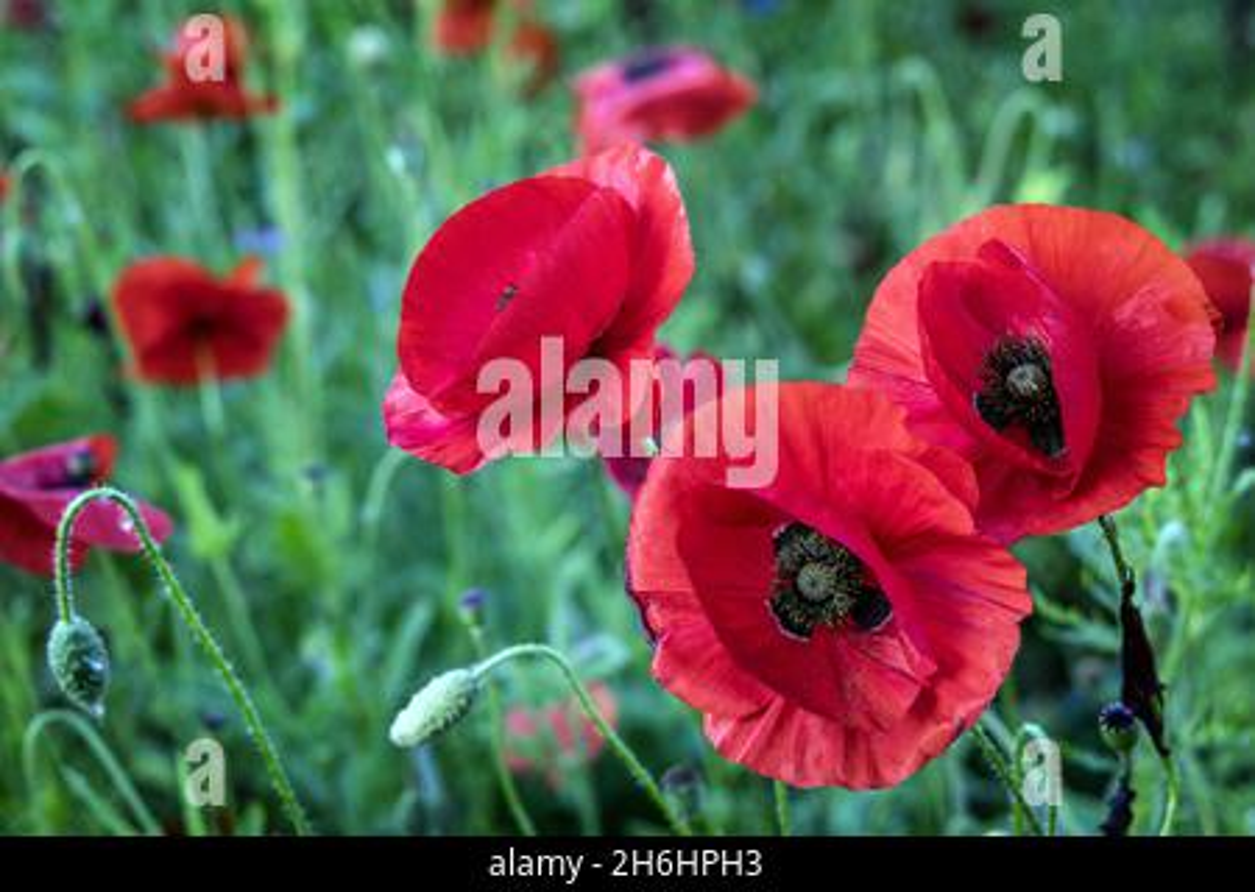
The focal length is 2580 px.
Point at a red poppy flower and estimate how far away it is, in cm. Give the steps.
Location: (826, 595)
Opposite edges: (693, 416), (952, 740)
Size in the image = sqrt((952 - 693)^2 + (740 - 416)^2) = 415 px
Actual size ≈ 7.2 cm
Depth = focal length * actual size / size in the image = 2580 * 7.2 / 415 = 44.8 cm
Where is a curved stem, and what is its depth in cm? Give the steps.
Location: (191, 625)
Opposite edges: (73, 503), (308, 832)
Size in the image = sqrt((308 - 73)^2 + (832 - 503)^2) = 404 px
Actual size ≈ 7.5 cm
Depth = focal length * actual size / size in the image = 2580 * 7.5 / 404 = 47.9 cm
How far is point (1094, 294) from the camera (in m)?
0.46
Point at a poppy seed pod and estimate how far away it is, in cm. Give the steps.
Location: (79, 664)
Opposite edges: (62, 620), (96, 714)
Size in the image = sqrt((96 - 62)^2 + (714 - 620)^2) = 100 px
Actual size ≈ 1.9 cm
Depth = focal length * actual size / size in the image = 2580 * 1.9 / 100 = 49.0 cm
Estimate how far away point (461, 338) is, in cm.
47.7
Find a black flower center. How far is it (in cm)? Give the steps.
Location: (824, 583)
Opposite edges: (776, 553), (879, 625)
Size in the image = sqrt((879 - 776)^2 + (625 - 553)^2) = 126 px
Actual size ≈ 2.3 cm
Depth = focal length * actual size / size in the image = 2580 * 2.3 / 126 = 47.1 cm
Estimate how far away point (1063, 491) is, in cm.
44.4
